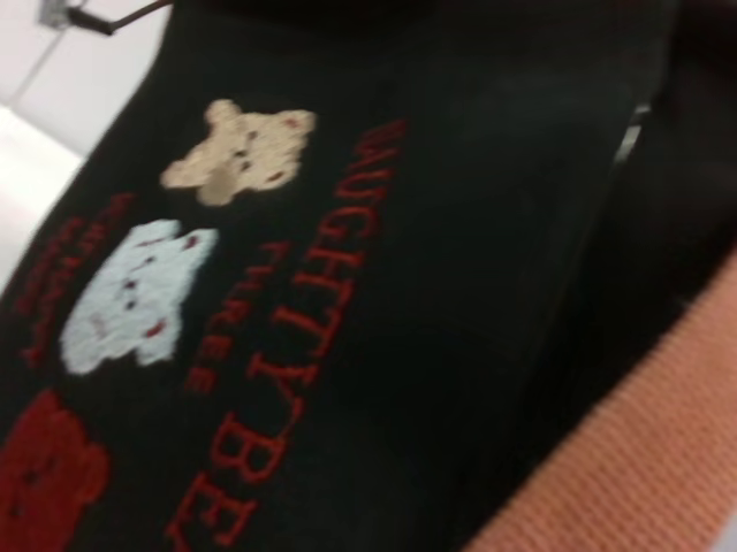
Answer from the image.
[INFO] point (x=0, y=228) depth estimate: 518 mm.
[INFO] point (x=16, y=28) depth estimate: 674 mm.
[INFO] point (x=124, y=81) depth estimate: 730 mm.
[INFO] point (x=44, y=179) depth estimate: 639 mm.
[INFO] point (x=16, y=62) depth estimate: 687 mm.
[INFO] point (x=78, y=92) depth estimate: 721 mm.
